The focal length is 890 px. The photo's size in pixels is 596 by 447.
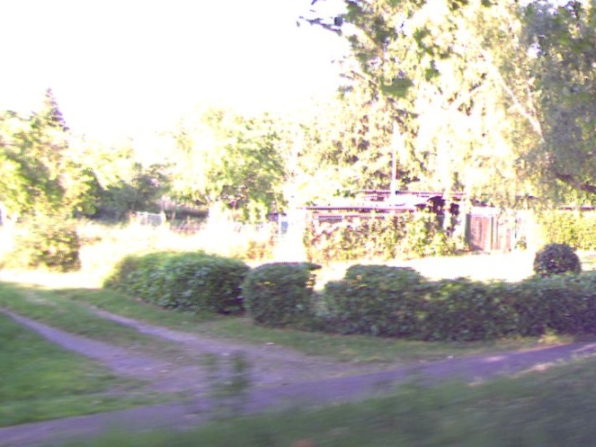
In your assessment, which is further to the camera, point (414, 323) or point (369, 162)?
point (369, 162)

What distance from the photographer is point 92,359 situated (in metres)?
14.8

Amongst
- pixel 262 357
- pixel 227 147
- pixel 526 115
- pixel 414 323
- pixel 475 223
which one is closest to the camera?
pixel 262 357

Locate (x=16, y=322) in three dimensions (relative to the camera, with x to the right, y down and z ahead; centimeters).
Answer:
(-521, 179, 1845)

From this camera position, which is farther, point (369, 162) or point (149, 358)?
point (369, 162)

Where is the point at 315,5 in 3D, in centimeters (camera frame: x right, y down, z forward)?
(21, -239, 1024)

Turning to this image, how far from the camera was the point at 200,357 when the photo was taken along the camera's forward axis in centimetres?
1429

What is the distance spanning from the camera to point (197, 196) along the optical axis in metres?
45.0

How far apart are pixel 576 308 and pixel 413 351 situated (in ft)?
10.4

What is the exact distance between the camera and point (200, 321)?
18.1m

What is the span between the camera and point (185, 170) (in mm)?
43068

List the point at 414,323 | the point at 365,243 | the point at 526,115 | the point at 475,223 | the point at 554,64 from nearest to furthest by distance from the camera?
the point at 414,323, the point at 554,64, the point at 526,115, the point at 365,243, the point at 475,223

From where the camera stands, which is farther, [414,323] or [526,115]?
[526,115]

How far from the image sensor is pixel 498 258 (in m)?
31.6

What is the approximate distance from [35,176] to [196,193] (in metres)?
13.0

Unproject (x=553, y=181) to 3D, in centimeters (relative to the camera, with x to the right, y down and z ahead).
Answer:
(627, -99, 2127)

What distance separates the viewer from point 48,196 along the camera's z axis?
32711mm

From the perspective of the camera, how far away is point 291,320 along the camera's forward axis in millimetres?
16705

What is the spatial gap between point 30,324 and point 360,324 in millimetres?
6626

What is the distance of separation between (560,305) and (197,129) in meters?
33.0

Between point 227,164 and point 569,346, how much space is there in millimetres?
30679

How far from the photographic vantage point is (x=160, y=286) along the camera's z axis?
787 inches

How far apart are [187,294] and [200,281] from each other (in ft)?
1.34
